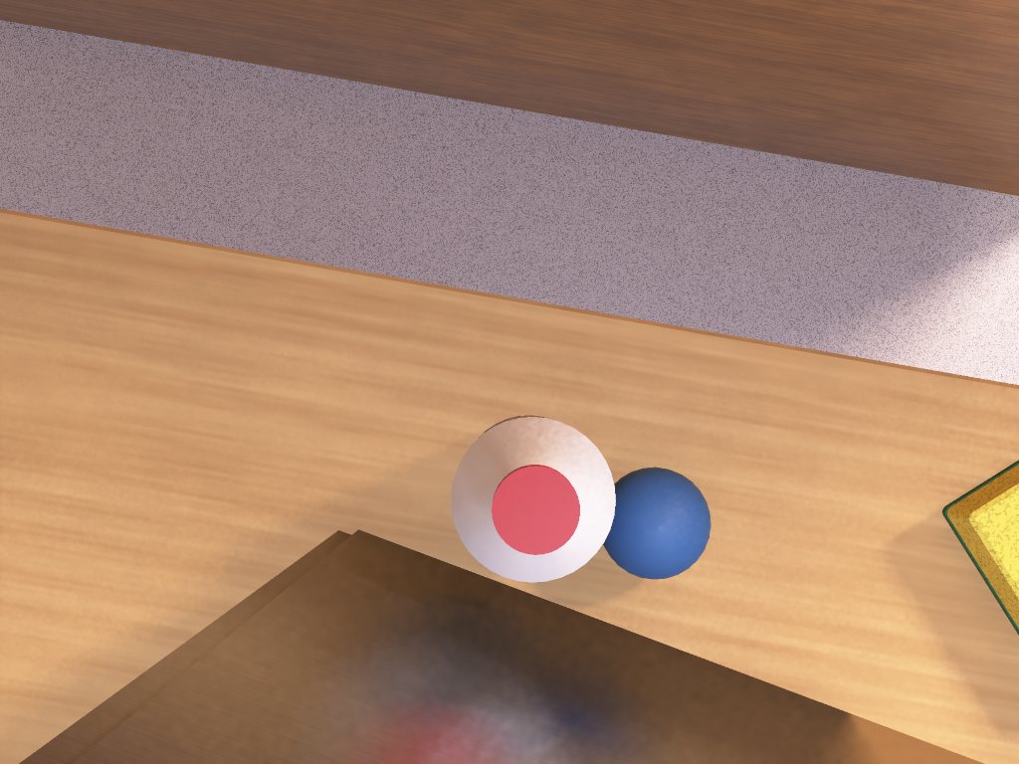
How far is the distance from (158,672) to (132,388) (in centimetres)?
33.6

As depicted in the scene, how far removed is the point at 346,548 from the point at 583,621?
4.56 inches

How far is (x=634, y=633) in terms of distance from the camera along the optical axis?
0.59 m

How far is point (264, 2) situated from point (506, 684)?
90.1cm

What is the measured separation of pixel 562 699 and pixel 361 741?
12.8cm

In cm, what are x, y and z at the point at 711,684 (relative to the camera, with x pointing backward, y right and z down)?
(-52.6, 8.3, 12.4)

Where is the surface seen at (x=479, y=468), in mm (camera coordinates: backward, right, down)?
(-470, -11, 32)

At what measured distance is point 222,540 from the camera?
0.60m

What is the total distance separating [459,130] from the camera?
4.542ft

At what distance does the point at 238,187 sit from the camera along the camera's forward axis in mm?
1383

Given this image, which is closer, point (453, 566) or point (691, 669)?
point (691, 669)

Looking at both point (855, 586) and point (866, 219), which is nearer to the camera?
point (855, 586)

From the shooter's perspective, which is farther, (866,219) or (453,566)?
(866,219)

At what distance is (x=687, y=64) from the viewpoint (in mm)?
1108

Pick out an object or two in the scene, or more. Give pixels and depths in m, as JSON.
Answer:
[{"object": "bottle", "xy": [532, 498], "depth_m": 0.433}]

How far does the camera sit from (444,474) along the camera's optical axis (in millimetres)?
596

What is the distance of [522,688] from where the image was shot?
385mm

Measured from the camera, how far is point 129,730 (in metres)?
0.23
